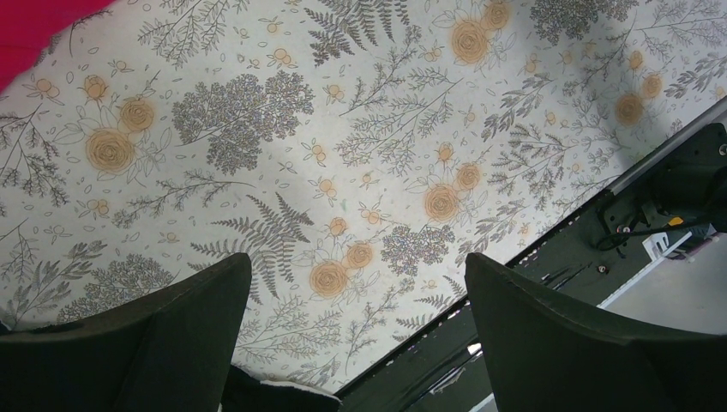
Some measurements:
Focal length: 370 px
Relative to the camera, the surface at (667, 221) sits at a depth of 18.2 inches.
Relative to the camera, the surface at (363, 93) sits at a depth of 14.6 inches.
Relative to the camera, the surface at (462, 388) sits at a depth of 17.4 inches.
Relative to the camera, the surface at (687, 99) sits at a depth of 17.9 inches.
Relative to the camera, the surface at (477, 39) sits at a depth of 15.3 inches.
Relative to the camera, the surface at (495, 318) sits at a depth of 4.6 inches.
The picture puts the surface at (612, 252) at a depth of 18.1 inches.
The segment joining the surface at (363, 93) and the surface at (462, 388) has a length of 14.1 inches.
